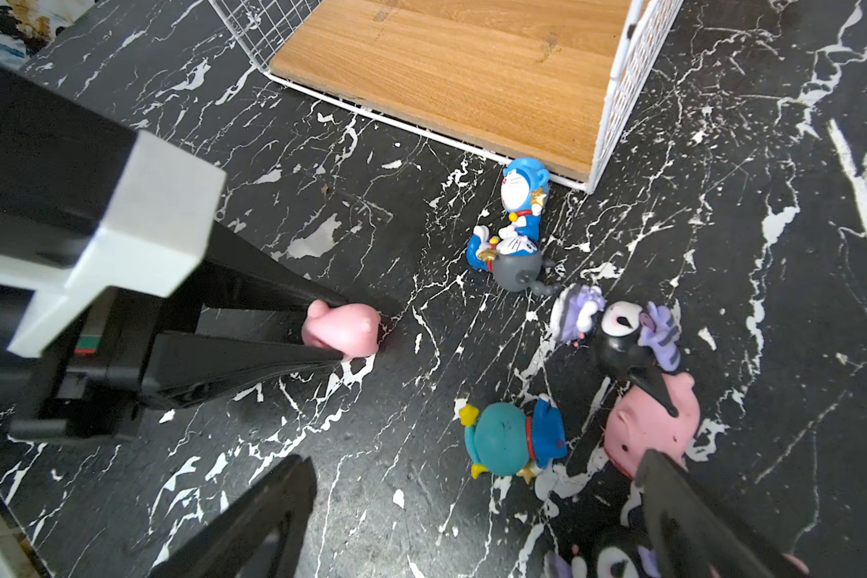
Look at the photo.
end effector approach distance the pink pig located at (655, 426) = 4.3 centimeters.
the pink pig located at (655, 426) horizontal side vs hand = Right.
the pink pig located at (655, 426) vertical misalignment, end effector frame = Down by 3.3 centimeters.
